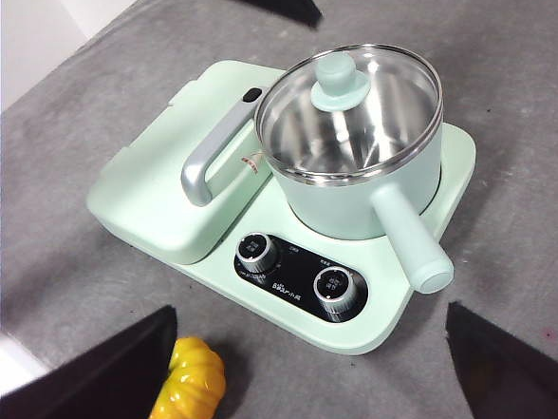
- To put the lid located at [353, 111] on the opposite side of the pumpkin in the camera's view, should it be moved left or right?
- Left
- If the pumpkin slid sideways at a constant speed, which way, right or left, would get it out of the photo sooner?
- Left
